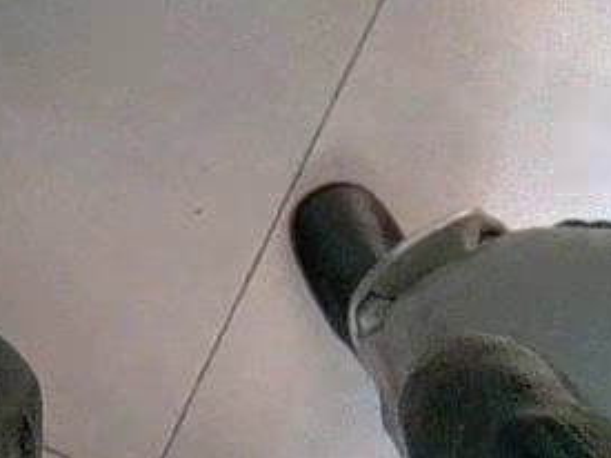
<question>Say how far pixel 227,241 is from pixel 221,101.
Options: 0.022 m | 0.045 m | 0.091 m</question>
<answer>0.091 m</answer>
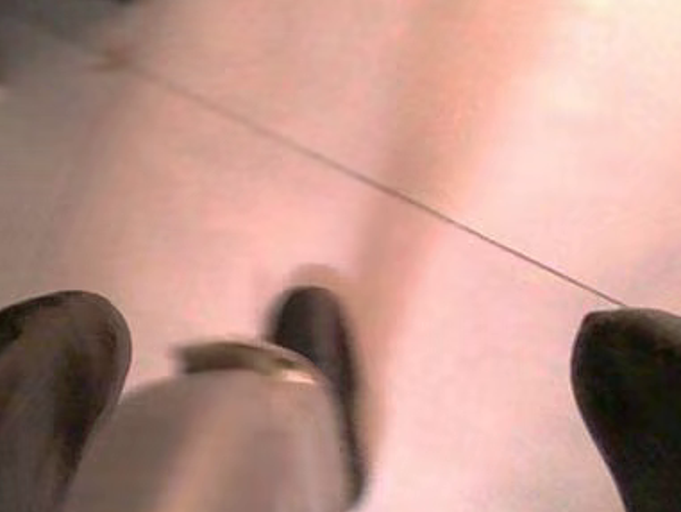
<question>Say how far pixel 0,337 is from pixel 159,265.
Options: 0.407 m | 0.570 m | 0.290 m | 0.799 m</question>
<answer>0.570 m</answer>
